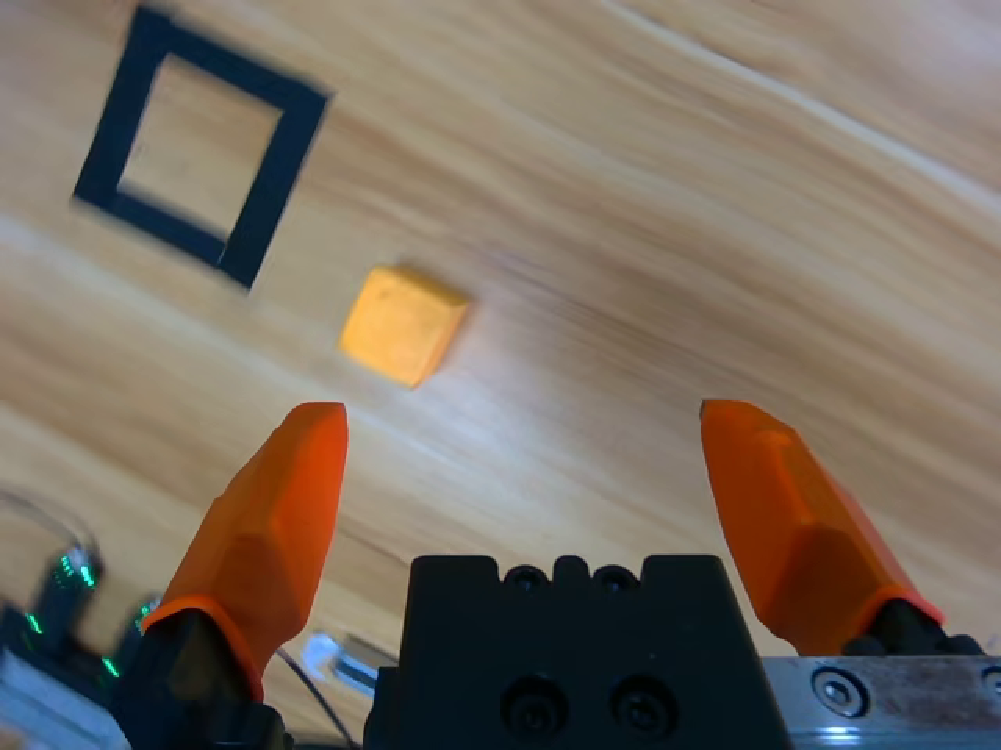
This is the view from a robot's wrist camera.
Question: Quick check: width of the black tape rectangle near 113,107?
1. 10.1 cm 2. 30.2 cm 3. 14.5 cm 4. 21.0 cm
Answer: 1

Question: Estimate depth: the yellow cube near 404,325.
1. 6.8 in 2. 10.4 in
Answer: 2

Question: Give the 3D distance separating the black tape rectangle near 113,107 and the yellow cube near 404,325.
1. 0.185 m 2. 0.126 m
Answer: 1

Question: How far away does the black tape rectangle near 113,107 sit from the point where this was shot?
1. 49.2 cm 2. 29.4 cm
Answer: 2

